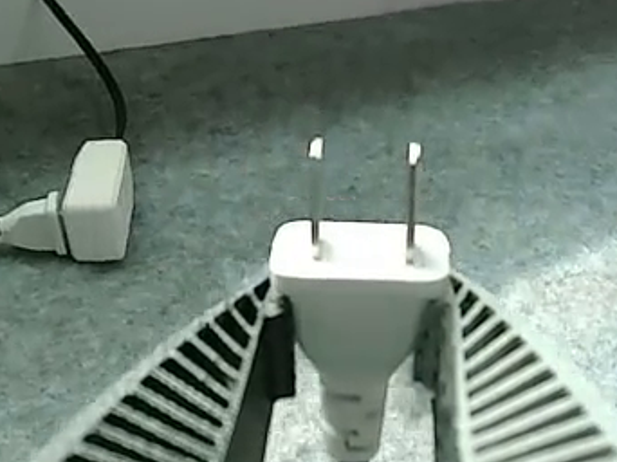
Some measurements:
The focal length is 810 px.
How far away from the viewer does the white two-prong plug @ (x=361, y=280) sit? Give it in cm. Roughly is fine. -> 11 centimetres
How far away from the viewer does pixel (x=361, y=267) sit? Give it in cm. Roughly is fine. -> 11 centimetres
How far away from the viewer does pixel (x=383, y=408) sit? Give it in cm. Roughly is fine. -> 13 centimetres
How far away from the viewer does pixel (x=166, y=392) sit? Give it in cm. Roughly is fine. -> 10 centimetres
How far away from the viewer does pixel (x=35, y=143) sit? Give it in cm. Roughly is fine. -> 40 centimetres
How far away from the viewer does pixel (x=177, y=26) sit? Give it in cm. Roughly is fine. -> 49 centimetres
